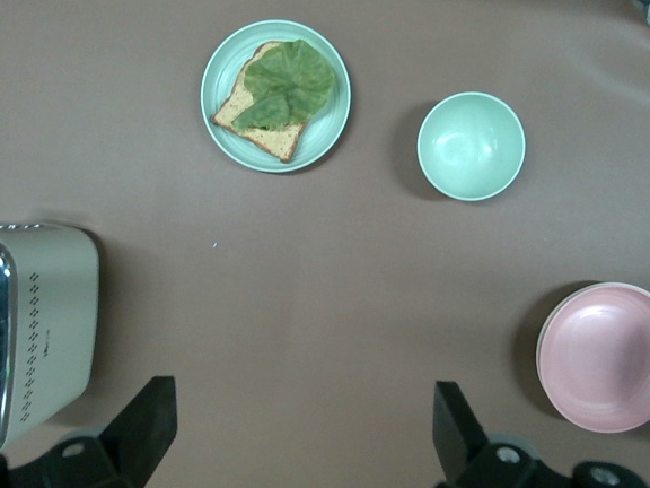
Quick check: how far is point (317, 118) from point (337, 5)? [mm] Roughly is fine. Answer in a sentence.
Point (337, 5) lies at a distance from point (317, 118) of about 158 mm.
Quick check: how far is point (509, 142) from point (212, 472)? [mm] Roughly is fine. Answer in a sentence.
Point (212, 472) lies at a distance from point (509, 142) of about 611 mm.
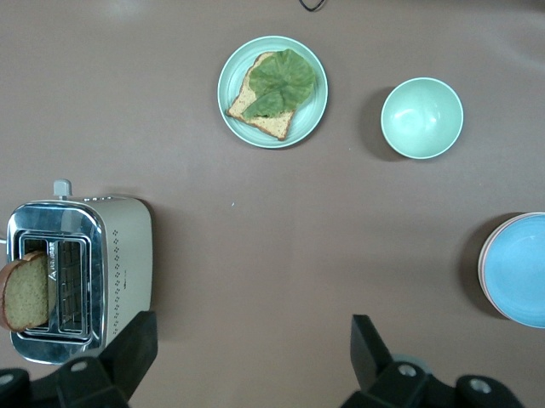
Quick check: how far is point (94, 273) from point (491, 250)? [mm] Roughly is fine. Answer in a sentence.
Point (491, 250) lies at a distance from point (94, 273) of about 656 mm.
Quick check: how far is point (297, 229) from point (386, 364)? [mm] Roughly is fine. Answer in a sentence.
Point (386, 364) lies at a distance from point (297, 229) of about 515 mm.
